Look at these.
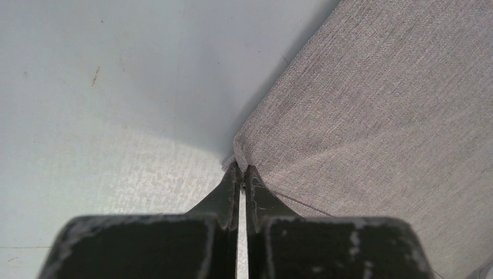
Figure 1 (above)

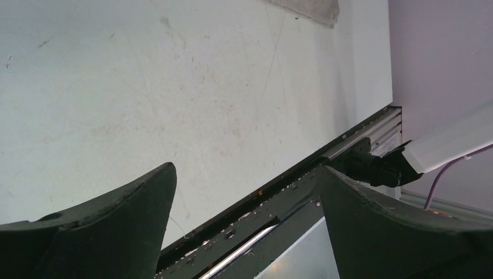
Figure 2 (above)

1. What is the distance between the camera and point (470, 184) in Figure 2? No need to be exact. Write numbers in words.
Sixty-eight centimetres
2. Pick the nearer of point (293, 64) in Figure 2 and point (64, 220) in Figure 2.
Point (64, 220) in Figure 2
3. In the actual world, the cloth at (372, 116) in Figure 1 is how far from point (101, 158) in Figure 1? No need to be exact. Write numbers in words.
Seventeen centimetres
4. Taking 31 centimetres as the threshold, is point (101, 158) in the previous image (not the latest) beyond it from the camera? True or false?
False
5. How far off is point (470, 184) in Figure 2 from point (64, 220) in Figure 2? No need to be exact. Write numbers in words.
Ninety-one centimetres
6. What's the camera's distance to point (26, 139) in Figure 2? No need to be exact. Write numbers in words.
Twenty-three centimetres
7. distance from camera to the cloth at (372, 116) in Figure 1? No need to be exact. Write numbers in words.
Seventeen centimetres
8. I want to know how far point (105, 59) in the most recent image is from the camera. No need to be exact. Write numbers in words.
Twenty-six centimetres
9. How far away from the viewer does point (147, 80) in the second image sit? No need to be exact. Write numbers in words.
Twenty-nine centimetres
